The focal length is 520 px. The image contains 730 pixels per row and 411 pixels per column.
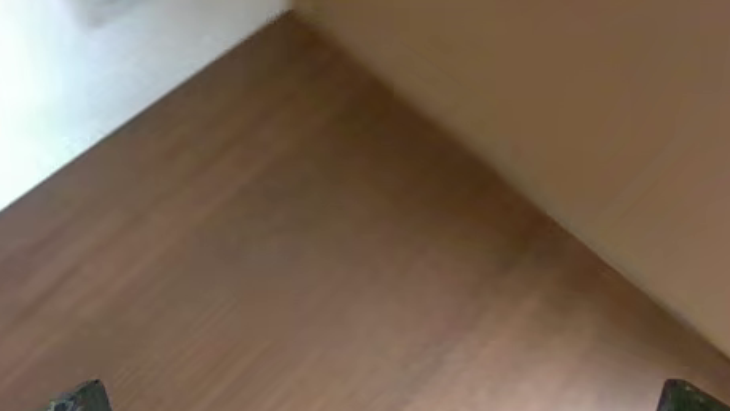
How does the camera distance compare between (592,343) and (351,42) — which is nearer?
(592,343)

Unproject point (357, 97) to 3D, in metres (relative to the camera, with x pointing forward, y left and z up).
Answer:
(0.613, 0.007, 0.126)

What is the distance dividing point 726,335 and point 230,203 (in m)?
0.519

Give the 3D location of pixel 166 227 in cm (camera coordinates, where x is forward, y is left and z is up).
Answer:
(53.3, 20.0, -2.2)

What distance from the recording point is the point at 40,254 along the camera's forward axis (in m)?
0.513

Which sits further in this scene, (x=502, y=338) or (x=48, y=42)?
(x=502, y=338)

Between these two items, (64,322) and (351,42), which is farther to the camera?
(351,42)

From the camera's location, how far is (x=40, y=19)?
0.424 m

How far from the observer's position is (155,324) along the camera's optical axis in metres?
0.491

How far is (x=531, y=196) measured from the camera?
56.7 cm

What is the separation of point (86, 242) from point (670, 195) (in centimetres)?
54.3

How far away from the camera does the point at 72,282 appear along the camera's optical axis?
1.649 feet

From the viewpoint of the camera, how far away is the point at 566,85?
429mm

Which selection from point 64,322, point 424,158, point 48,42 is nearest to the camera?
point 48,42

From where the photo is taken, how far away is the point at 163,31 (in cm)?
53.2

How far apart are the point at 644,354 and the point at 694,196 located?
18.8 centimetres

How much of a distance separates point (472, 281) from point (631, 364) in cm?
18.0

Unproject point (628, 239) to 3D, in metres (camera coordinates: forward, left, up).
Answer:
(0.500, -0.263, -0.034)

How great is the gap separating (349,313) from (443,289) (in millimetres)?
99

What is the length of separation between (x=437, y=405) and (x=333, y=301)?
13.9cm

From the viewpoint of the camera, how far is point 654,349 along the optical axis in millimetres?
511

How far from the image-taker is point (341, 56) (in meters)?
0.637

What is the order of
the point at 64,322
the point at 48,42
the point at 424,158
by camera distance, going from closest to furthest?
the point at 48,42
the point at 64,322
the point at 424,158
